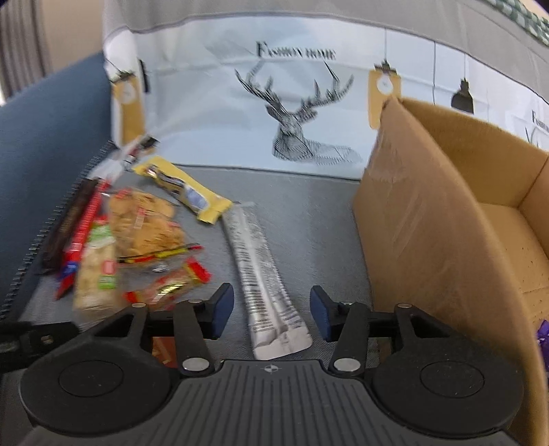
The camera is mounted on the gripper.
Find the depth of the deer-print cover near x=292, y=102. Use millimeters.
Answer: 365
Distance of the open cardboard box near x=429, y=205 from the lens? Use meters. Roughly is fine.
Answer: 0.12
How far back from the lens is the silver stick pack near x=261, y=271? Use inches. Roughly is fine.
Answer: 8
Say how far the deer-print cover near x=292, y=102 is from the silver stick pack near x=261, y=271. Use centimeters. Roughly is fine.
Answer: 29
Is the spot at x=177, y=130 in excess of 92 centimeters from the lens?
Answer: Nope.
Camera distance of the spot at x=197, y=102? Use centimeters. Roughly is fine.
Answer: 37
